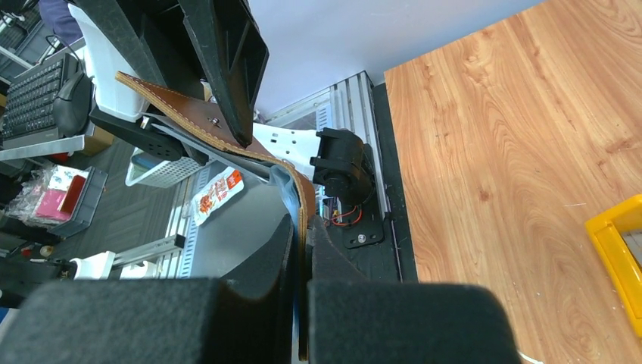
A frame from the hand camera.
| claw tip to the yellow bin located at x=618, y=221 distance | 38 cm |
